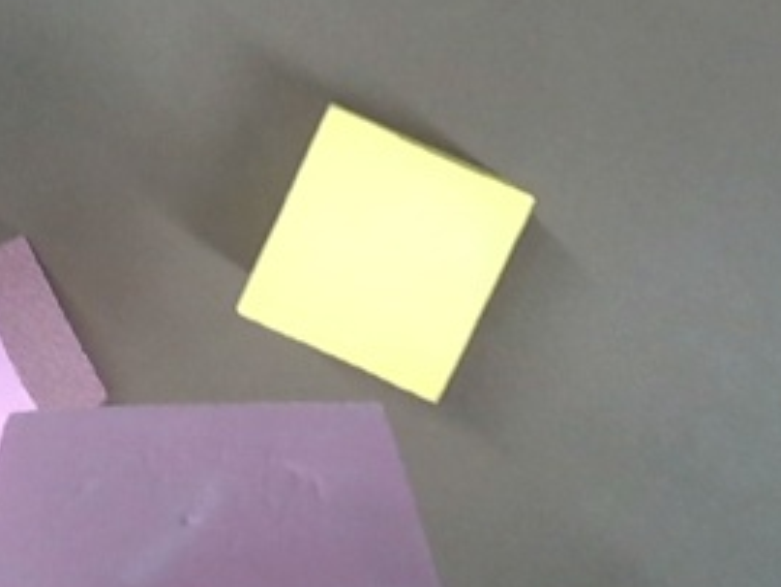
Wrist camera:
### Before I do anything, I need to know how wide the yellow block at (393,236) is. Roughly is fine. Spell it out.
six centimetres

